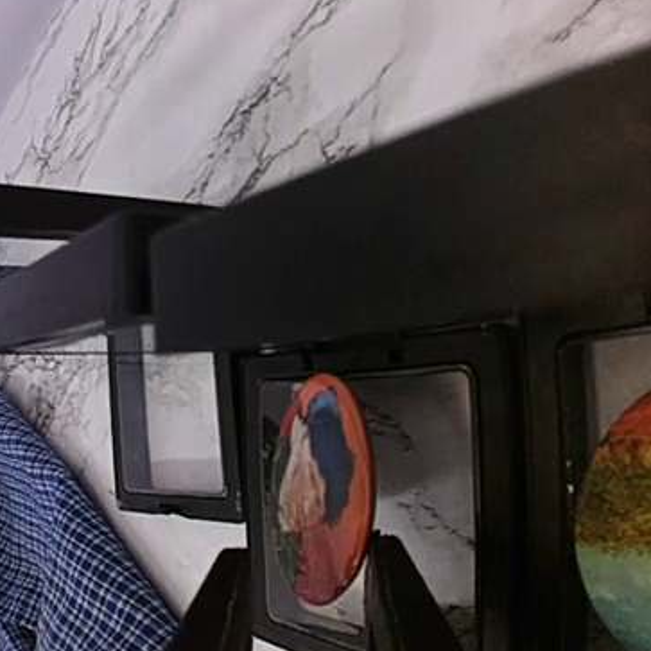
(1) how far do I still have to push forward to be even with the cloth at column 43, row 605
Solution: approximately 54 millimetres
